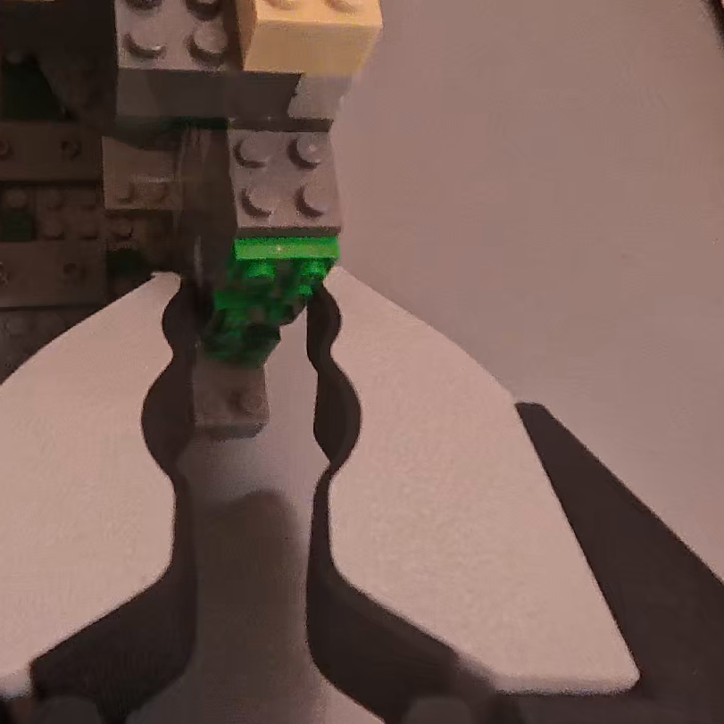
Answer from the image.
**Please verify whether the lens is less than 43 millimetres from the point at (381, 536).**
no

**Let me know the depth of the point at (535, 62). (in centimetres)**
23.1 centimetres

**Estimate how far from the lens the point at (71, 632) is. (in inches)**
2.5 inches

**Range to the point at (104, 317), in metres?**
0.106 metres

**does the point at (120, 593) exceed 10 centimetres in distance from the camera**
no

